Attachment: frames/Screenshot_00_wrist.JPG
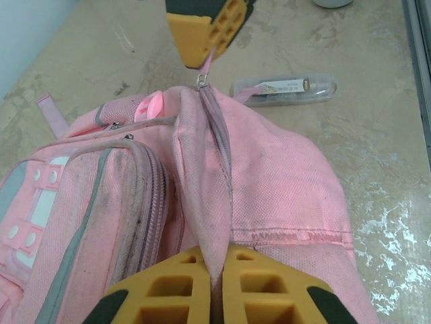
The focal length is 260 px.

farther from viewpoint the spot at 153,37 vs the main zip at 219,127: spot at 153,37
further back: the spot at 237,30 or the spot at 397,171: spot at 397,171
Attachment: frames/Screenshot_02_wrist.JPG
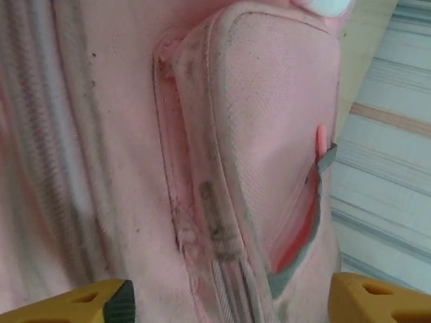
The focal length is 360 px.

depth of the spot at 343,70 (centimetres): 56.5
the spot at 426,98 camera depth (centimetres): 71.1
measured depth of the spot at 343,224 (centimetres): 72.6
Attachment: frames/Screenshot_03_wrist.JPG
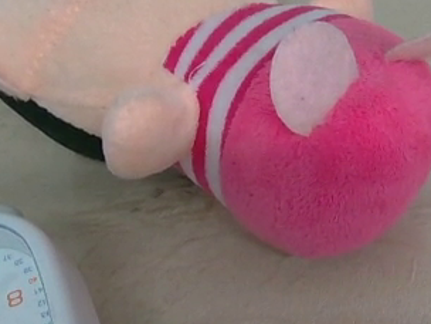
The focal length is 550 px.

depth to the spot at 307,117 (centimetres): 15.0
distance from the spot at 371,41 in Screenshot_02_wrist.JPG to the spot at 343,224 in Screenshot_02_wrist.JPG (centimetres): 35.5
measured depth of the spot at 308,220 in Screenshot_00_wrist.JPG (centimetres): 10.0
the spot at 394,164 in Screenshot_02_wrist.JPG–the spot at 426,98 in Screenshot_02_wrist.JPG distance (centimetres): 14.9
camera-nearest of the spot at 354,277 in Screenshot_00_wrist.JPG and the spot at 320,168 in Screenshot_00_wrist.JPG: spot at 354,277 in Screenshot_00_wrist.JPG
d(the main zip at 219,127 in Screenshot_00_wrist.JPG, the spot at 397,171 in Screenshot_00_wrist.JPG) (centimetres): 25.7
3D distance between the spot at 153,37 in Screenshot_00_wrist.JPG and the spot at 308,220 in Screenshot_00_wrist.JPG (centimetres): 51.4
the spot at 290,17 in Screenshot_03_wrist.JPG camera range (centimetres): 17.7
